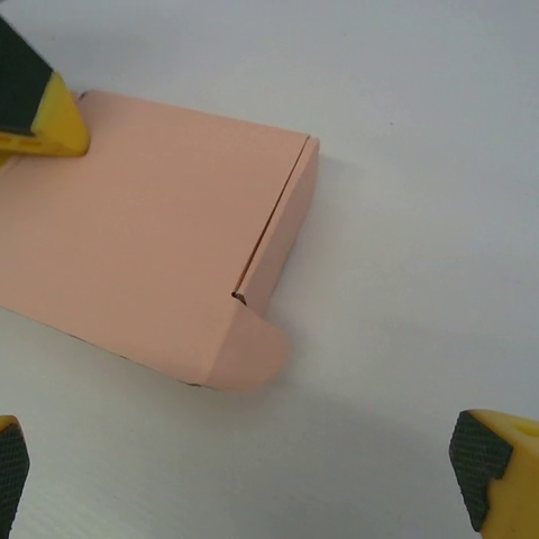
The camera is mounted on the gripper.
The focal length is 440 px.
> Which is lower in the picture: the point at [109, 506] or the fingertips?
the point at [109, 506]
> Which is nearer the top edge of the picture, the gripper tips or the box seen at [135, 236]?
the box seen at [135, 236]
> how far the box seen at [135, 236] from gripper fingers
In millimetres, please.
123 millimetres
